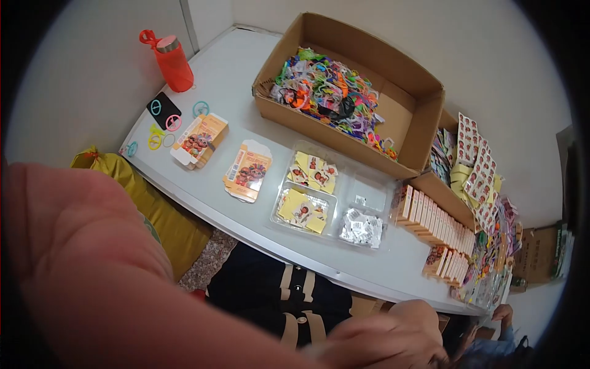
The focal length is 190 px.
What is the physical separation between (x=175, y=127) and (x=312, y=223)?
462 mm

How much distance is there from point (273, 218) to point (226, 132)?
25.0 cm

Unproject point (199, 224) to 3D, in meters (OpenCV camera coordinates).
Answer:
(-0.453, 0.182, 0.847)

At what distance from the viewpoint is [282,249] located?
16.95 inches

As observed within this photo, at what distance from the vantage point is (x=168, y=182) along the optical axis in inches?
17.48

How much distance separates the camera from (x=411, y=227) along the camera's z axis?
1.434 ft

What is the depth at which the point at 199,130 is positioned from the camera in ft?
1.33

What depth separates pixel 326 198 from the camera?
46.9 centimetres

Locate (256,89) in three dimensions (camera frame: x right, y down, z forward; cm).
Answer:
(-7.3, -20.9, 35.7)

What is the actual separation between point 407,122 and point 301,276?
1.815 ft

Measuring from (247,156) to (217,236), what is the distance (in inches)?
29.34

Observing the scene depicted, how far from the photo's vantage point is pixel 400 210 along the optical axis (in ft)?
1.40

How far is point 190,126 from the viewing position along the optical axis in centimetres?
40.4

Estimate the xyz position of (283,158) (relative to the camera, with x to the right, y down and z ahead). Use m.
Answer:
(-0.019, -0.072, 0.465)

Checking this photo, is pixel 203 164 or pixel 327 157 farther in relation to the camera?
pixel 327 157

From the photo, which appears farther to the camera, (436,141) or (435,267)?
(436,141)

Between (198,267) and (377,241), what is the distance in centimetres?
100.4

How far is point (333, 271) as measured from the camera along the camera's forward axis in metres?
0.43

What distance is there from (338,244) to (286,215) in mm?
143

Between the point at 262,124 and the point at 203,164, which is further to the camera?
the point at 262,124

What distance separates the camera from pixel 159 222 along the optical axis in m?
0.58
